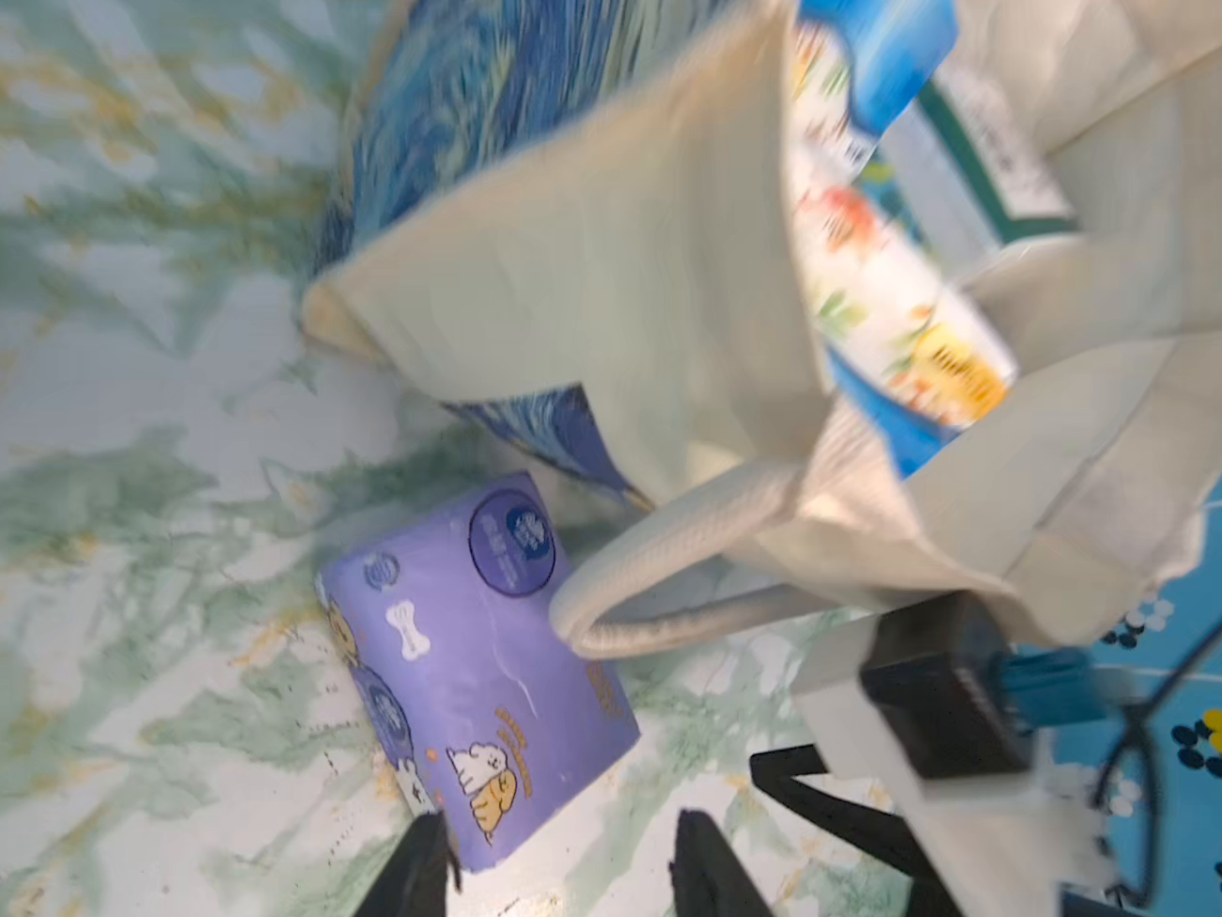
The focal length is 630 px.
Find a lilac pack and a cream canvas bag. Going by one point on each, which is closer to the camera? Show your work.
Lilac pack: pixel (504, 720), depth: about 26.7 cm
Cream canvas bag: pixel (591, 274), depth: about 16.3 cm
Compare the depths: 16.3 < 26.7
Answer: cream canvas bag
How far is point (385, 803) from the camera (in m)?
0.291
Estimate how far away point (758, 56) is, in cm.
11.0
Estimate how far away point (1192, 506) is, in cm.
18.3
